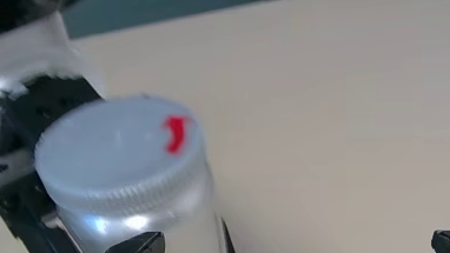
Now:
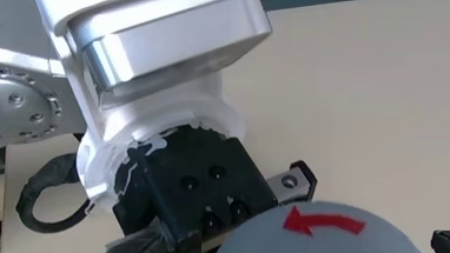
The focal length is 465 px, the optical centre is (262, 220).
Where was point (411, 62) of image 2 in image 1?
[299, 50]
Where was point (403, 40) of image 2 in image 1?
[291, 32]
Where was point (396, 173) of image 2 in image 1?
[287, 143]
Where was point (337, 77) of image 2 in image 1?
[232, 69]
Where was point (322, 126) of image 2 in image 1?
[219, 112]
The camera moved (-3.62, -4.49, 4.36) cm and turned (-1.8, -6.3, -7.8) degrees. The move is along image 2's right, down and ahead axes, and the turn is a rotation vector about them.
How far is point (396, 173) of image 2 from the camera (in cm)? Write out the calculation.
Same point in image 1: (287, 143)
Lens distortion: small
Without the rotation = (287, 143) rotated by (1.8, 6.3, 7.8) degrees = (350, 135)
Parallax in x = 350 − 396 = -46 px
Pixels from centre = 350 − 262 = 88 px
Depth = (focal length × move right − pixels from centre × move ahead) / parallax = (465 × (-3.62) − 88 × 4.36) / (-46) = (-1683.3 − 383.68) / (-46) = -2066.98 / (-46) = 44.9 cm
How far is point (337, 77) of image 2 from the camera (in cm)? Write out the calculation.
Same point in image 1: (232, 69)
Lens distortion: small
Without the rotation = (232, 69) rotated by (1.8, 6.3, 7.8) degrees = (305, 53)
Parallax in x = 305 − 337 = -32 px
Pixels from centre = 305 − 262 = 43 px
Depth = (focal length × move right − pixels from centre × move ahead) / parallax = (465 × (-3.62) − 43 × 4.36) / (-32) = (-1683.3 − 187.48) / (-32) = -1870.78 / (-32) = 58.5 cm
